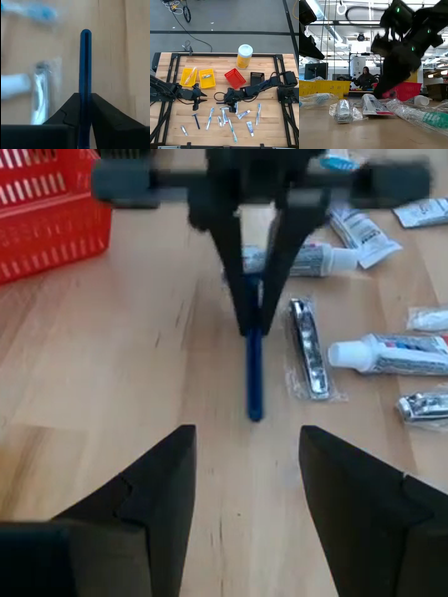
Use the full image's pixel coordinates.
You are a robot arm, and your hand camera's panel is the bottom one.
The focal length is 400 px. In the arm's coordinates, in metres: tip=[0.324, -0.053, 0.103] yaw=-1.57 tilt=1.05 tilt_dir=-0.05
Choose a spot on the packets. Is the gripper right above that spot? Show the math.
Packets: pixel (306, 346)
Spot straight below the gripper: (217, 560)
Offset right in the image ~ 0.059 m
Offset up in the image ~ 0.129 m
Image right, in the arm's axes = (cos(yaw), sin(yaw)) = (cos(-1.57), sin(-1.57)) = (0.001, -1.000)
Image up, in the arm's axes = (-sin(yaw), cos(yaw)) = (1.000, 0.001)
Move = offset right * image right + offset up * image up = 0.059 * (0.001, -1.000) + 0.129 * (1.000, 0.001) = (0.129, -0.059) m
Target = tip + move = (0.324, -0.053) + (0.129, -0.059) = (0.453, -0.112) m
Length of the move = sqrt(0.129**2 + (-0.059)**2) = 0.142 m
Lined up (within 0.02 m)? 0.142 >= 0.02, so no
